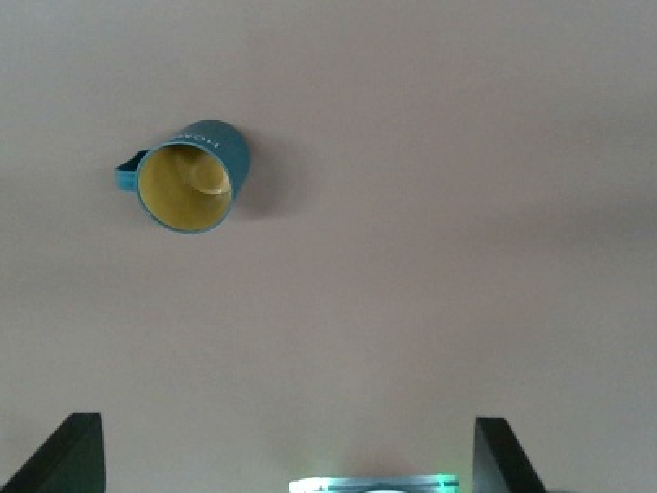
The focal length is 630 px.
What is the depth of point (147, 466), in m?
0.745
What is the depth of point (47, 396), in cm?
71.8
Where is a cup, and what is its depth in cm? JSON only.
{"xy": [187, 181], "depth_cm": 61.9}
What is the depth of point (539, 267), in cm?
63.5
